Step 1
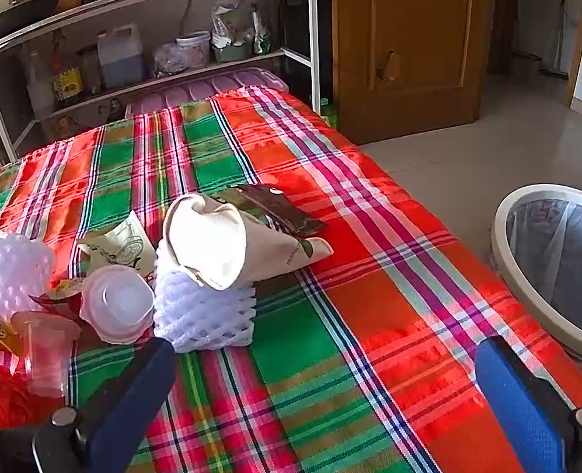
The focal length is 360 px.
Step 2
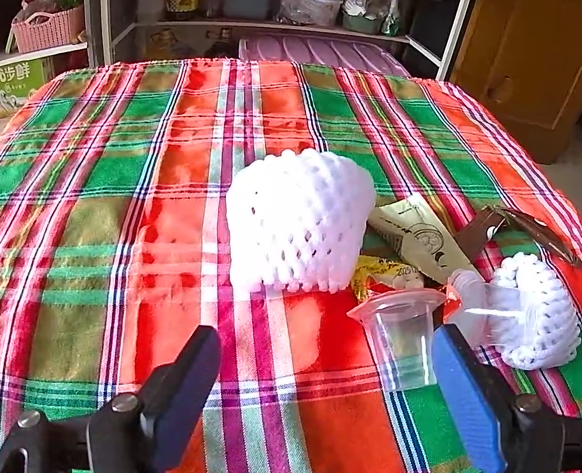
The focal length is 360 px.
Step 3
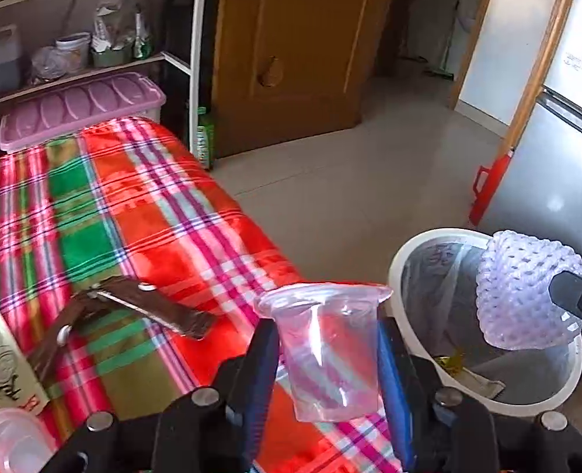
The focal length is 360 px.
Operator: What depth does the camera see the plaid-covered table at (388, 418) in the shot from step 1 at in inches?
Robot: around 5.8 in
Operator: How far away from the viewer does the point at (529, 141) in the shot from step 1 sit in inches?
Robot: around 56.4 in
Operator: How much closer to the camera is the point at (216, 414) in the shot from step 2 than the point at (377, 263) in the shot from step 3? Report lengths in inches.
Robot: 35.8 in
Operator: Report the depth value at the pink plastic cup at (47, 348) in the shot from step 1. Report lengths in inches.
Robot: around 6.4 in
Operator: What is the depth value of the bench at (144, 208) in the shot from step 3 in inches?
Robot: around 11.6 in
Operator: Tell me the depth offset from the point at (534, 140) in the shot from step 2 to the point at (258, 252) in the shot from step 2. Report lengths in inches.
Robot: around -44.8 in
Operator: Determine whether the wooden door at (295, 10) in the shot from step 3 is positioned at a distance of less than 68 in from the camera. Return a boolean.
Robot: true
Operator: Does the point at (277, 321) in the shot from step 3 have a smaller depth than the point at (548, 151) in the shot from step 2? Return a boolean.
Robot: true
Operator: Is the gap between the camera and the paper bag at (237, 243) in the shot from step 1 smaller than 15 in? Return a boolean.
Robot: true
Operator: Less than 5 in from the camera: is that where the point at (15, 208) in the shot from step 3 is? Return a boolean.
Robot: false
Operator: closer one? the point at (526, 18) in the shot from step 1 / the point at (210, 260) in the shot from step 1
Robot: the point at (210, 260) in the shot from step 1
